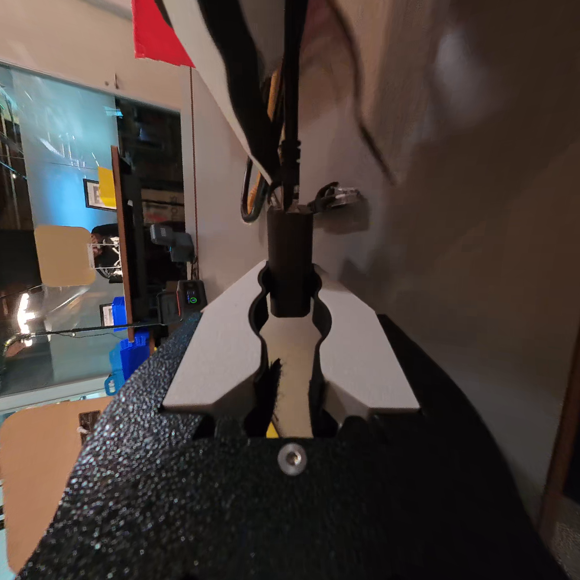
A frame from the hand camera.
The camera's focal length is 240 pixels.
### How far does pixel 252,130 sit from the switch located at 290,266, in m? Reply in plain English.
They're about 0.059 metres apart.

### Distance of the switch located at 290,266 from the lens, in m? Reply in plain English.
Close to 0.114 metres.

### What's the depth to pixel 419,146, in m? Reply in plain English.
It's 0.111 metres away.

